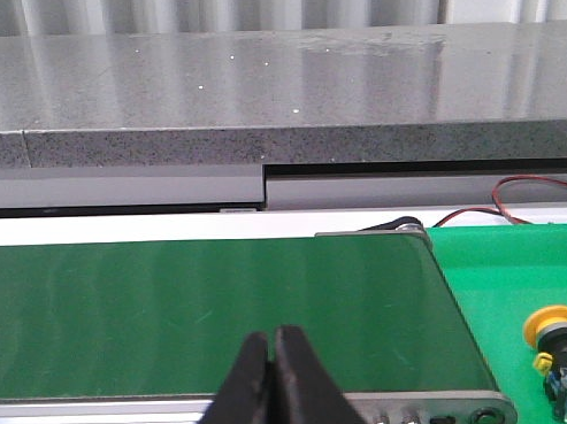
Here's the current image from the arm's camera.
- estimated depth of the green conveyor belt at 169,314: 0.317 meters
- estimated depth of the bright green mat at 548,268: 0.473 meters
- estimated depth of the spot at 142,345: 0.293 meters
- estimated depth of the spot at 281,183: 0.570 meters
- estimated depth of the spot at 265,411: 0.083 meters
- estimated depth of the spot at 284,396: 0.087 meters
